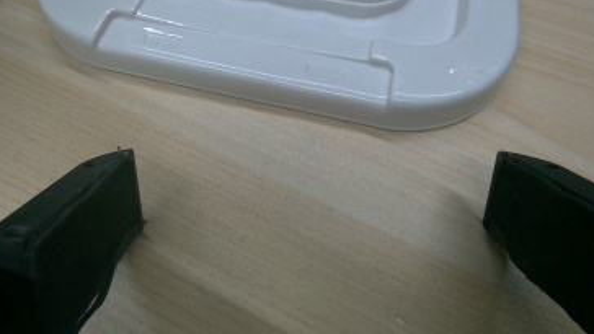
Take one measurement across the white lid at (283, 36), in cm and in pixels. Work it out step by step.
Actual size: about 15.0 cm
Endpoints: (57, 36), (518, 36)
Apparent size = 518 - 57 = 461 px
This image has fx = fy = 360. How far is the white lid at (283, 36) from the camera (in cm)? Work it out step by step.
Distance = focal length * actual size / apparent size = 360 * 15.0 / 461 = 11.7 cm
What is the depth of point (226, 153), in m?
0.107
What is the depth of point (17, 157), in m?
0.107
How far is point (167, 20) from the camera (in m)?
0.117
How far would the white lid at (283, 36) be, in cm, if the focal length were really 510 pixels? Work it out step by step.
Distance = focal length * actual size / apparent size = 510 * 15.0 / 461 = 16.6 cm
